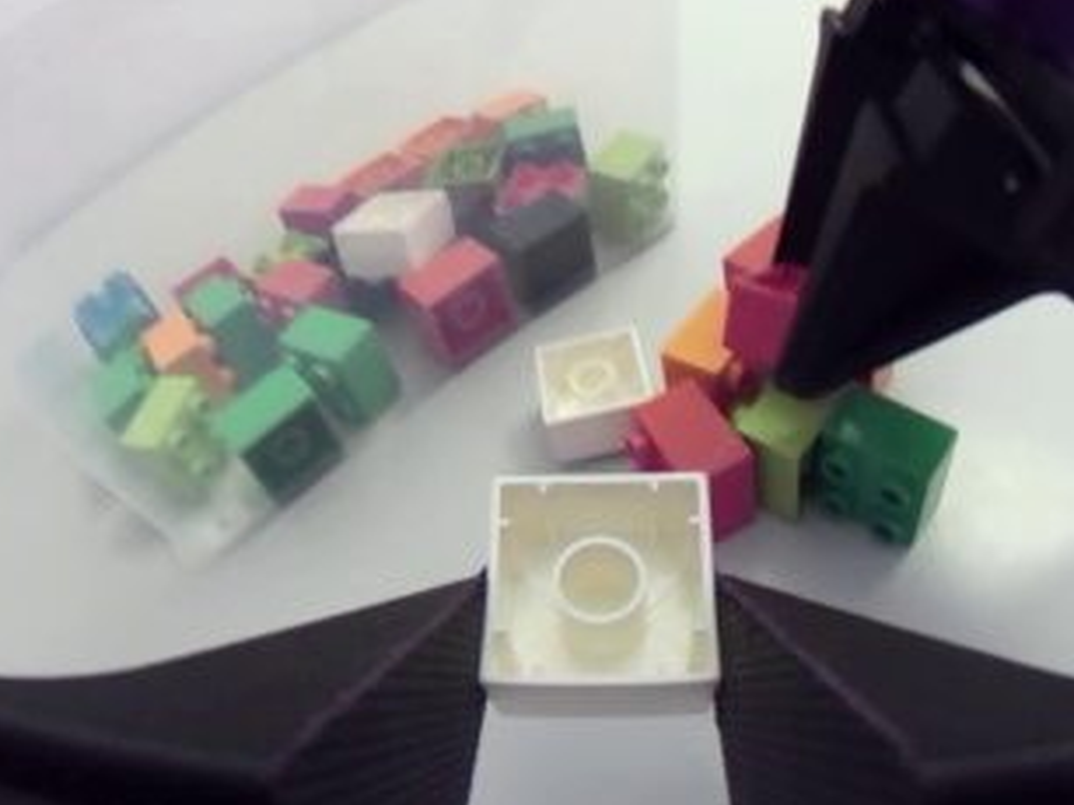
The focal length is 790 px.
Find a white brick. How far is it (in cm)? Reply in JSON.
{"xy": [603, 565], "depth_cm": 10.8}
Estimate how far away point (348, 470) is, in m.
0.26
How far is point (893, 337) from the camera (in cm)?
16.2
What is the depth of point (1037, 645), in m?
0.17
